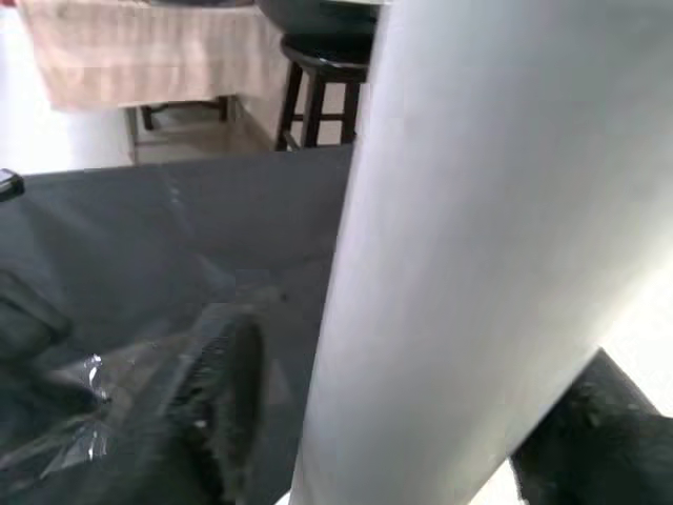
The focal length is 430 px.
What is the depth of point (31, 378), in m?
0.212
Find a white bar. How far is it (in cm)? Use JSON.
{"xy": [508, 216], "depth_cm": 4.3}
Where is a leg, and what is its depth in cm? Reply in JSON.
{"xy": [292, 84], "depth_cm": 105.1}
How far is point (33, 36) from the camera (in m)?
0.807
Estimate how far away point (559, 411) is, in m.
0.062
